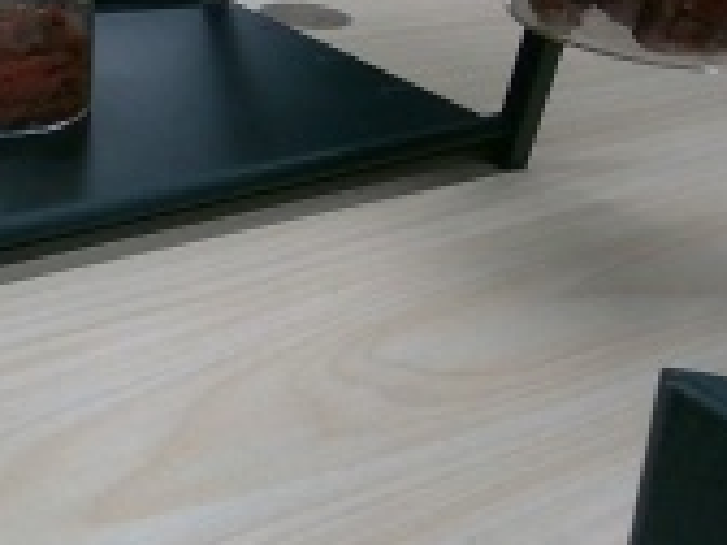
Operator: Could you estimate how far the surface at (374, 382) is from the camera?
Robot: 9 inches
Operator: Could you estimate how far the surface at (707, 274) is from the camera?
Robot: 12 inches
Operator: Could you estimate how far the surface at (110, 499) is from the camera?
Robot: 7 inches
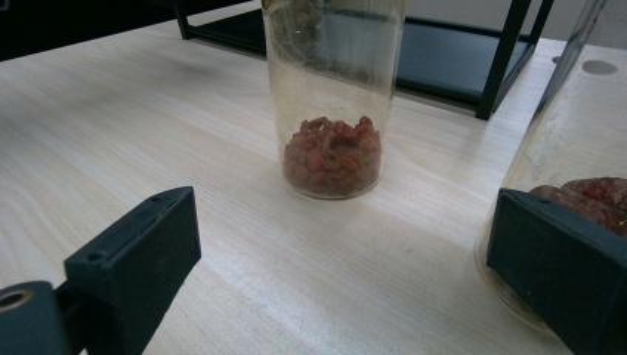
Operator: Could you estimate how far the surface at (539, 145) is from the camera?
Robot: 4 inches
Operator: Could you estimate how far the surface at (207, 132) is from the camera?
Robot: 10 inches
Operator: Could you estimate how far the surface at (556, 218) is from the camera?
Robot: 3 inches
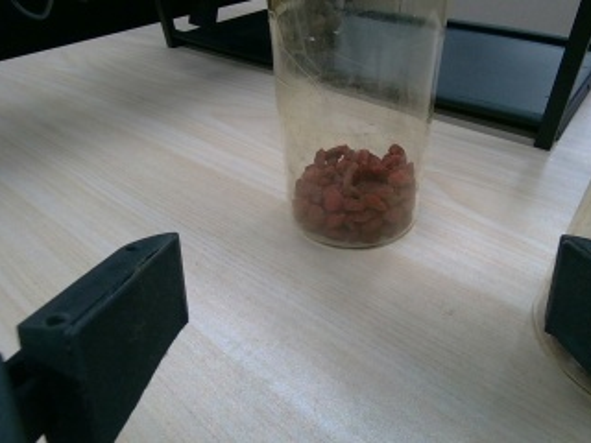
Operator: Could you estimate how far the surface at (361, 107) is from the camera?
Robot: 6 inches
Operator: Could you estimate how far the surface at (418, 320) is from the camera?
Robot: 6 inches
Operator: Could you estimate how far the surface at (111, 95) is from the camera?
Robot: 14 inches
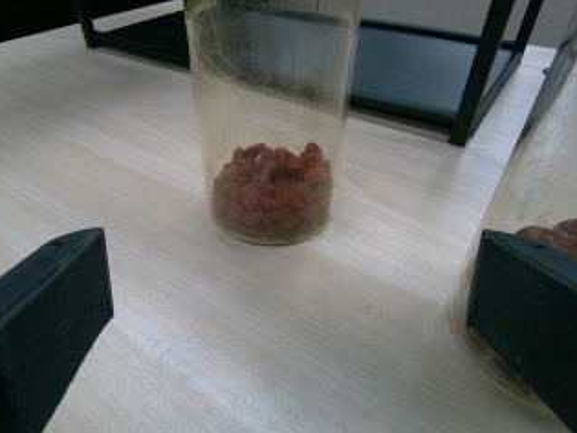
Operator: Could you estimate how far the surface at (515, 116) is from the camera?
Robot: 12 inches
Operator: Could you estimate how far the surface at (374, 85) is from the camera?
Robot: 13 inches
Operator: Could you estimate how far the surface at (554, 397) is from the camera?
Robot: 3 inches
